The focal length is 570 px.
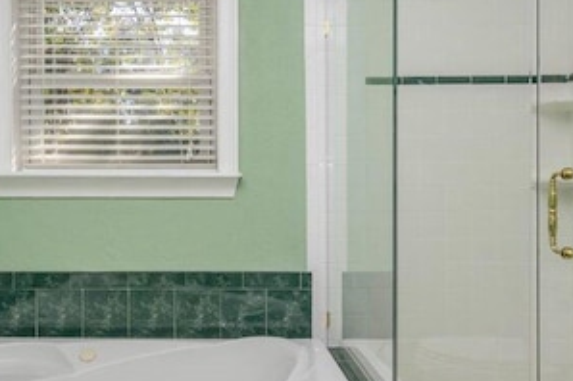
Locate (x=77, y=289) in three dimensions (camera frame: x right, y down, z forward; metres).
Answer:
(-0.83, 0.39, 2.17)

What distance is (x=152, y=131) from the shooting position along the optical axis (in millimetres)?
2235

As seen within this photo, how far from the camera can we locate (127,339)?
2.17 m

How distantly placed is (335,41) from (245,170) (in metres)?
0.60

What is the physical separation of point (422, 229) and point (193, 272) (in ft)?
3.09

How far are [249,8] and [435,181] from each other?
103cm

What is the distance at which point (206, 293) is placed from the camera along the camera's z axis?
7.34 feet

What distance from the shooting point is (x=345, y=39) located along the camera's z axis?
2.02 meters

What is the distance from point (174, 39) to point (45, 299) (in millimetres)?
1154

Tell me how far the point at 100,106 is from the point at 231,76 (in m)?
0.54

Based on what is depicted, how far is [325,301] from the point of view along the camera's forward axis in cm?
229

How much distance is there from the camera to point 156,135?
223 centimetres

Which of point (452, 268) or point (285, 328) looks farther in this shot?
point (285, 328)

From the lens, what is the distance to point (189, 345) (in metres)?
2.13

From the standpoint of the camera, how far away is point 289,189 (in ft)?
7.48

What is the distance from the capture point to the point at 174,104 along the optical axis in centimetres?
224

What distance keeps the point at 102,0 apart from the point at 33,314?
1.28 metres

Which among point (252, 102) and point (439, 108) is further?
point (252, 102)

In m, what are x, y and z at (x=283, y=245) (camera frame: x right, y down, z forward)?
(-0.02, 0.22, 2.29)

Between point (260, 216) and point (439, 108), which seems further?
point (260, 216)

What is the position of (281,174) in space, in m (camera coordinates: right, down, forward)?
(-0.03, -0.07, 2.28)
